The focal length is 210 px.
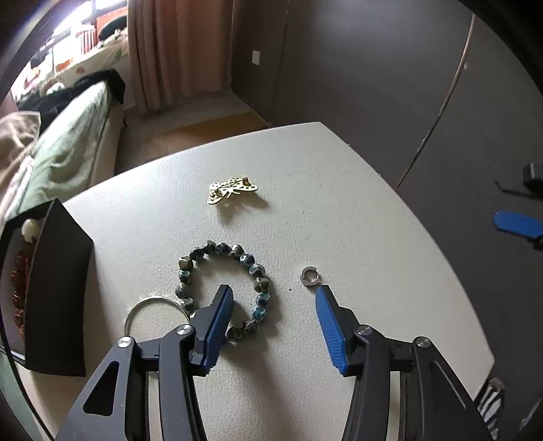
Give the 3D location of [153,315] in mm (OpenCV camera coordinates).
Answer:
(-76, 51, 111)

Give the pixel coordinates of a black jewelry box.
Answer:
[51,288]

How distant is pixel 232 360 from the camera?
10.3 cm

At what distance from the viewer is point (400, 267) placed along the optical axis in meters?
0.142

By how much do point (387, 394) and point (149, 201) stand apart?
0.199m

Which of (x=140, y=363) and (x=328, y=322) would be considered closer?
(x=140, y=363)

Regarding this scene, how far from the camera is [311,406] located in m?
0.090

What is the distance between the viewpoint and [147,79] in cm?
84.0

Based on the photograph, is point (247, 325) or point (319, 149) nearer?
point (247, 325)

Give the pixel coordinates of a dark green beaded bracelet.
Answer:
(261,285)

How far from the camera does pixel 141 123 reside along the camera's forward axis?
3.410ft

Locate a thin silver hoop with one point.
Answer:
(153,310)

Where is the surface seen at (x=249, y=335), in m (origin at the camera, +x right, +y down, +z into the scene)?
(-0.014, 0.059, 0.113)

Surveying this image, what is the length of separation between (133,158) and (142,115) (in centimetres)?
57.4

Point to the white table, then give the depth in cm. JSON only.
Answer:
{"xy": [339, 210], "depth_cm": 16.7}

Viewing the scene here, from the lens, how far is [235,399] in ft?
0.296

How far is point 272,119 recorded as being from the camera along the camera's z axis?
39.36 inches

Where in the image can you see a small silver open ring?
(310,275)

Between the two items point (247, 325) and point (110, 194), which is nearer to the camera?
point (247, 325)

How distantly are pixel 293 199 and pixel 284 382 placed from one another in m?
0.134

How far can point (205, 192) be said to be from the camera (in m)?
0.167

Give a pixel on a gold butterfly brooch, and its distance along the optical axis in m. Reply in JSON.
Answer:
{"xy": [231, 189], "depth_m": 0.161}

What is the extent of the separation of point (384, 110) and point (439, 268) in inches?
19.95
